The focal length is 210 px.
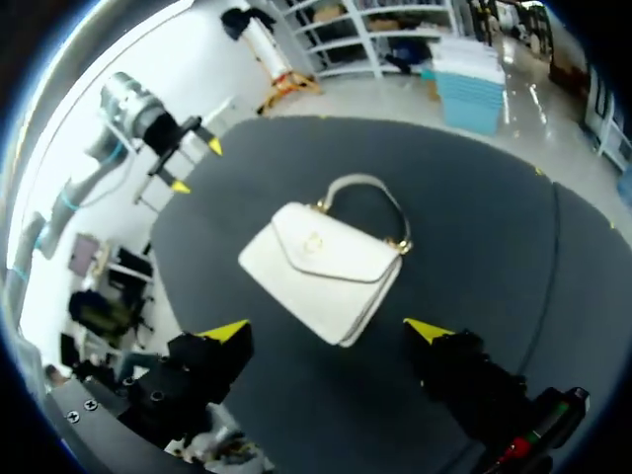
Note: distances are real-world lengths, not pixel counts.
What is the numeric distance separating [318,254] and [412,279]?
0.129 m

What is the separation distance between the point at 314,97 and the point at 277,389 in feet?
10.152

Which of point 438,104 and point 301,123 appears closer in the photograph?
point 301,123

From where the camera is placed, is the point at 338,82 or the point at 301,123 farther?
the point at 338,82

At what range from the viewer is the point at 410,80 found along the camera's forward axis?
186.2 centimetres

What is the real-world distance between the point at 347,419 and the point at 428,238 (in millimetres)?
273

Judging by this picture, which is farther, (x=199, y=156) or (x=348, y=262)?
(x=199, y=156)

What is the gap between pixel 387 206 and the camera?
324mm

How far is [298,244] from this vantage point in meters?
0.277

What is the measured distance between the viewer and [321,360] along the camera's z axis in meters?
0.253

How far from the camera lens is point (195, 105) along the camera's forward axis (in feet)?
5.512

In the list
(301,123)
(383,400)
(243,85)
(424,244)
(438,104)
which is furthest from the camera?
(243,85)

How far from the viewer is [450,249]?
0.254m

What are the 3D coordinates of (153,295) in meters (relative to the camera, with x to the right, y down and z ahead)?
(-1.777, 0.525, 1.609)

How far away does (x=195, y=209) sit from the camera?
57.9 cm

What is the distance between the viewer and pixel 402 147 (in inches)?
14.59

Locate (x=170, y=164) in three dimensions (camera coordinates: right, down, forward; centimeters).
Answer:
(-173.7, -91.7, 177.5)

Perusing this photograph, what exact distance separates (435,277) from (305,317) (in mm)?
174

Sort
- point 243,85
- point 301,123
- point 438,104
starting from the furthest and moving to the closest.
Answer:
point 243,85 → point 438,104 → point 301,123

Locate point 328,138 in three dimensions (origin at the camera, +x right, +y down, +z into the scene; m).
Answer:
(0.011, -0.263, 0.471)

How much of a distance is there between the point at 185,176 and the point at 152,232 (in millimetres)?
1791

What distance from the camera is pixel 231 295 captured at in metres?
0.360

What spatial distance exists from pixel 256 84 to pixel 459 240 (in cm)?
310.5
